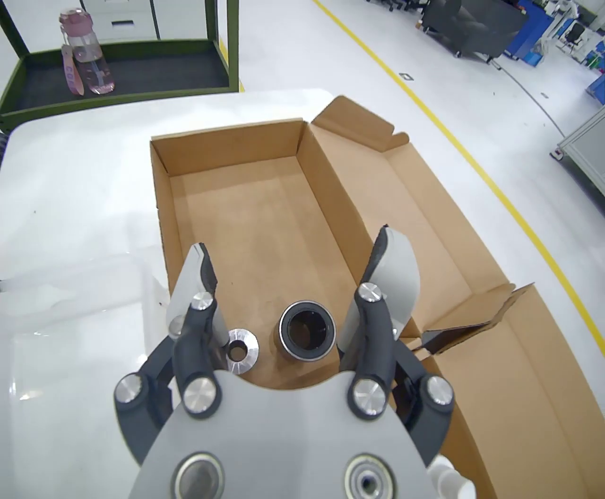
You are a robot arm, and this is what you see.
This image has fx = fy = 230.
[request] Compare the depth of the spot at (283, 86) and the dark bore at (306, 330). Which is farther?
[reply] the spot at (283, 86)
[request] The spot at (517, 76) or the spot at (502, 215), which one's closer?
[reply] the spot at (502, 215)
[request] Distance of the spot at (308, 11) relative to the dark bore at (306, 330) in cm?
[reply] 332.7 centimeters
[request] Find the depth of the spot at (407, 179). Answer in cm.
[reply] 42.4 centimeters
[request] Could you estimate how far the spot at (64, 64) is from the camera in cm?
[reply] 58.6 centimeters
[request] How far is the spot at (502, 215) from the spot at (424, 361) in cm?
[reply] 163.2 centimeters
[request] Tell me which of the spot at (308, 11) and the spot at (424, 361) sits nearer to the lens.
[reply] the spot at (424, 361)
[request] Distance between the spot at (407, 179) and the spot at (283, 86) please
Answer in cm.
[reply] 145.7 centimeters
